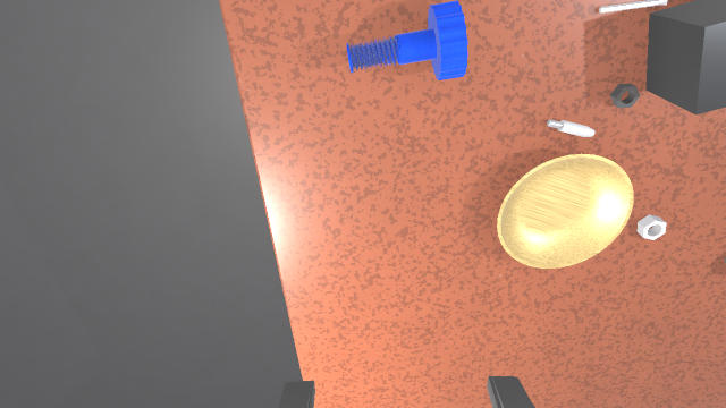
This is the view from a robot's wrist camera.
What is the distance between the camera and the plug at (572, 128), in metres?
around 0.35 metres
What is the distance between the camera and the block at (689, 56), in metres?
around 0.29 metres
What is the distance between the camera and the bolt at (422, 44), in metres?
around 0.29 metres
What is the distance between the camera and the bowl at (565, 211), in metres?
around 0.39 metres
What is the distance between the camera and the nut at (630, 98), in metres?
around 0.34 metres
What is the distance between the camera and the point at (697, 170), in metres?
around 0.38 metres
